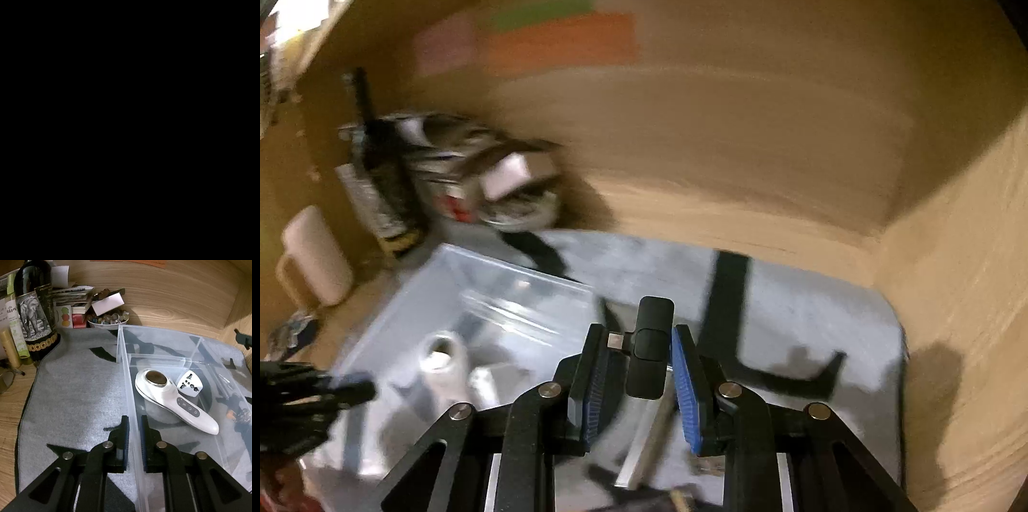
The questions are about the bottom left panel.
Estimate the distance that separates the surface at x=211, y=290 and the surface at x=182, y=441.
approx 47.4 centimeters
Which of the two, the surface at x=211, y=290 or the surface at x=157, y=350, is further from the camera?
My answer is the surface at x=211, y=290.
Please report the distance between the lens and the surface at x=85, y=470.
I'd say 5.6 centimeters.
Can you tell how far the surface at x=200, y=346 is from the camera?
Around 21.2 centimeters.
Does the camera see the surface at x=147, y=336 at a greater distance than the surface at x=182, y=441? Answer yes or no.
yes
